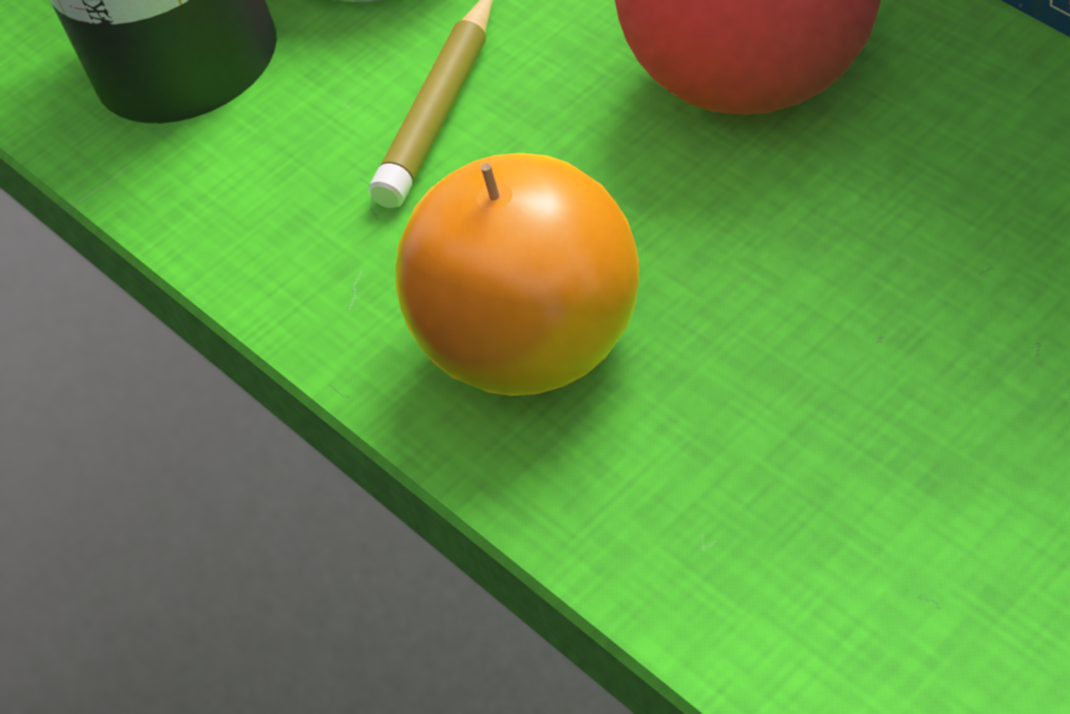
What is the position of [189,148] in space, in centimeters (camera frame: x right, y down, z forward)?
(-10.4, -6.3, 55.3)

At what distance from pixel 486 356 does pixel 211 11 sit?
16.7 cm

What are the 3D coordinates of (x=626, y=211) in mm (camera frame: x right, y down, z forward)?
(25, -40, 503)

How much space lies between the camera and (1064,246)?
46.7 cm

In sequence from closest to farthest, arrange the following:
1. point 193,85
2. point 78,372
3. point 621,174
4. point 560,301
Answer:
point 560,301 < point 621,174 < point 193,85 < point 78,372

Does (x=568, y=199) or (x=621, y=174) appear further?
(x=621, y=174)

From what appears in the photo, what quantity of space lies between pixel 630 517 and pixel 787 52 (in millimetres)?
129

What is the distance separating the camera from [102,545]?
1598 millimetres

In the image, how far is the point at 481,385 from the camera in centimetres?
45.0

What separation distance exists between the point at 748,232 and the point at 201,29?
6.88 inches

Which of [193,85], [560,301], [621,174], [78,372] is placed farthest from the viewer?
[78,372]

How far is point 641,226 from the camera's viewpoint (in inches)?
19.64

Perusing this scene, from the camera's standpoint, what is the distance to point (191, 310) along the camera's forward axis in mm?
512

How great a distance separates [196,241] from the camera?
52.7cm

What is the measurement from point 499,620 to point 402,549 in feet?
0.374

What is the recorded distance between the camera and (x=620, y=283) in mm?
441

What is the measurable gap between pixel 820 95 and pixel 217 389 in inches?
48.48

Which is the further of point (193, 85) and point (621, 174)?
point (193, 85)

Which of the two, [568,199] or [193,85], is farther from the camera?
[193,85]

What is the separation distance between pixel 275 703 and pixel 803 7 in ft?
3.590

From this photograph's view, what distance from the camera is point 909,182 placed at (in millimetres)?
491

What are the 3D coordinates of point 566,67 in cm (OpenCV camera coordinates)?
(0.9, -8.6, 54.5)

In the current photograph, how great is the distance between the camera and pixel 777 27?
0.471 metres
